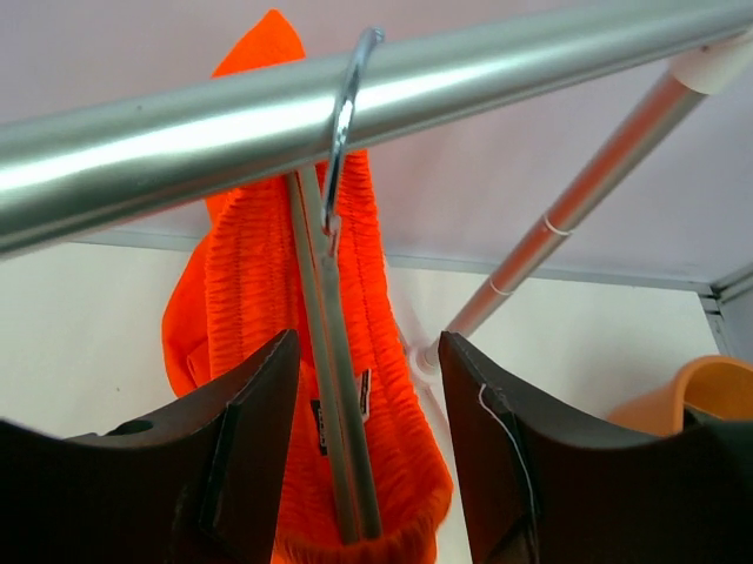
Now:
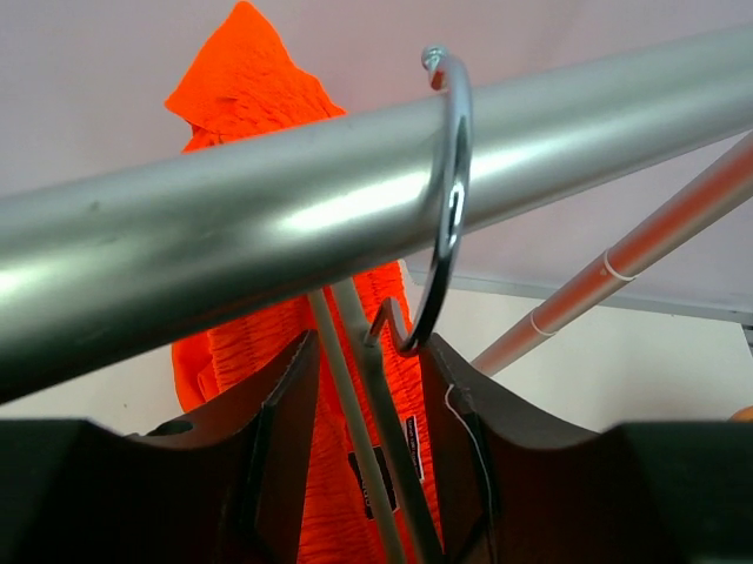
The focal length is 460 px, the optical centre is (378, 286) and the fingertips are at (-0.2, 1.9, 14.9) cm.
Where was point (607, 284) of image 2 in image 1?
[550, 239]
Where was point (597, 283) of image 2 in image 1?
[540, 239]
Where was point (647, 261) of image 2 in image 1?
[577, 214]
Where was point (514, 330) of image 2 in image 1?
[477, 295]
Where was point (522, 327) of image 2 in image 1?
[484, 290]
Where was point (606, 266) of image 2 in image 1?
[546, 223]
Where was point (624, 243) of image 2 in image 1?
[559, 202]
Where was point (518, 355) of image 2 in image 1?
[483, 317]
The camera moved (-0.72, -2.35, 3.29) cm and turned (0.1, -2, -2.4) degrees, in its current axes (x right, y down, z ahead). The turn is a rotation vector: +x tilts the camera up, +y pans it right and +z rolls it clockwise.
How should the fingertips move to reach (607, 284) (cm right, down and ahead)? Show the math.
Match in image 1: (550, 239)
Lens distortion: small
Corrected for the turn = (550, 239) rotated by (-0.1, 2, 2.4) degrees = (570, 247)
Disparity in x = 570 - 607 = -37 px
Pixels from centre = 570 - 378 = 192 px
Depth = (focal length * move right - pixels from centre * move ahead) / disparity = (460 * (-0.72) - 192 * 3.29) / (-37) = (-331.2 - 631.68) / (-37) = -962.88 / (-37) = 26.0 cm
Right of the camera ~ 13.1 cm
Down from the camera ~ -0.1 cm
From the fingertips = (right, down, depth) - fingertips = (13.1, -0.1, 26.0) - (-0.2, 1.9, 14.9) = (13.3, -2.0, 11.1) cm
Between the fingers? no
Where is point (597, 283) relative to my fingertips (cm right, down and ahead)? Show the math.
Match in image 1: (540, 239)
Lens distortion: small
Corrected for the turn = (540, 239) rotated by (-0.1, 2, 2.4) degrees = (560, 246)
Disparity in x = 560 - 597 = -37 px
Pixels from centre = 560 - 378 = 182 px
Depth = (focal length * move right - pixels from centre * move ahead) / disparity = (460 * (-0.72) - 182 * 3.29) / (-37) = (-331.2 - 598.78) / (-37) = -929.98 / (-37) = 25.1 cm
Right of the camera = (x - centre x) * depth / focal length = (597 - 378) * 25.1 / 460 = 11.9 cm
Down from the camera = (y - centre y) * depth / focal length = (283 - 286) * 25.1 / 460 = -0.2 cm
From the fingertips = (right, down, depth) - fingertips = (11.9, -0.2, 25.1) - (-0.2, 1.9, 14.9) = (12.1, -2.1, 10.2) cm
Between the fingers? no
